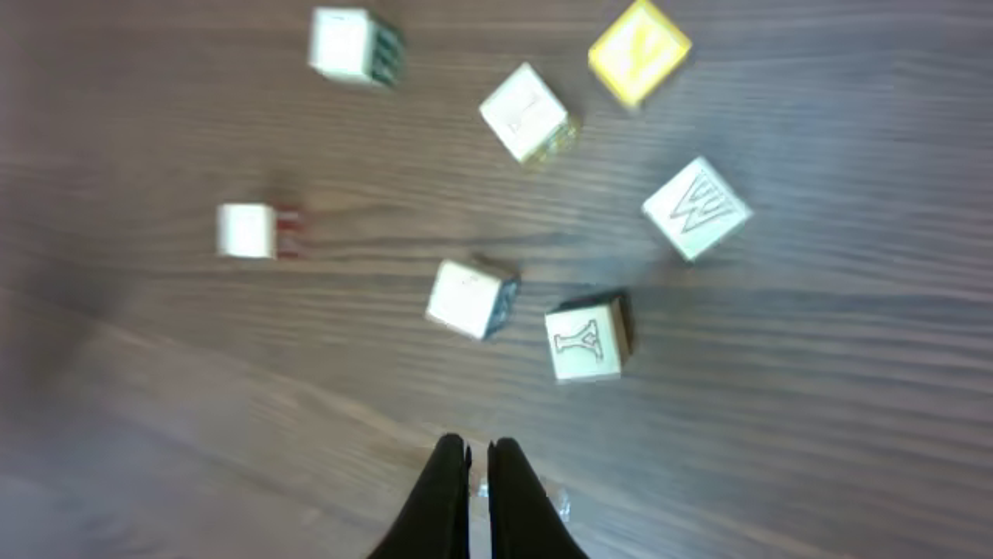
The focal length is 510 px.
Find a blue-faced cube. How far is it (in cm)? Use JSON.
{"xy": [474, 292], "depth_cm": 23.4}
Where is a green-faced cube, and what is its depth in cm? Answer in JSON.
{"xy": [357, 45], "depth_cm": 24.6}
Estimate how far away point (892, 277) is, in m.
0.202
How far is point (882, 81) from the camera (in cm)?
19.8
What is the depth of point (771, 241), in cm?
21.6
